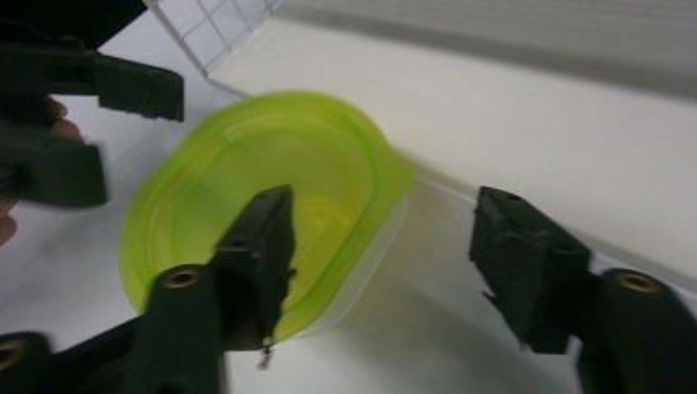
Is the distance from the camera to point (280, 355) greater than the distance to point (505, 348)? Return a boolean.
True
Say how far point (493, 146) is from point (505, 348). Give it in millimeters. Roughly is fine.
88 millimeters
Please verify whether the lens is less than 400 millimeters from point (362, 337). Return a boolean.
True
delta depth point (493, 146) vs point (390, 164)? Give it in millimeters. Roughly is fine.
45 millimeters
